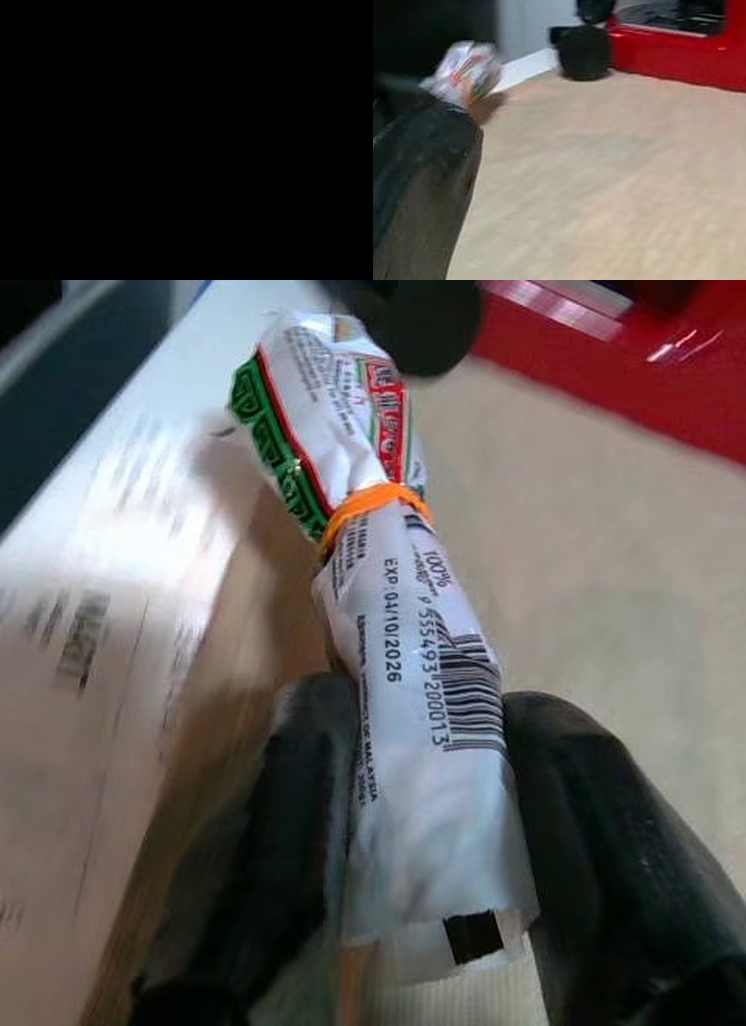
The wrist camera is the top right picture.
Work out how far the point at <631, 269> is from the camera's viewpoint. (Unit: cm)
22.6 centimeters

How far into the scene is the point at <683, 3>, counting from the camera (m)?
0.582 meters

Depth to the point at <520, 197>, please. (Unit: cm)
28.3 centimeters

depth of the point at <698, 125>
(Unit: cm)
37.6 centimeters

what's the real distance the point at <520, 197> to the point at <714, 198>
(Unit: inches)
3.8 inches

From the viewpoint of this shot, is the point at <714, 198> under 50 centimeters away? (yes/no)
yes

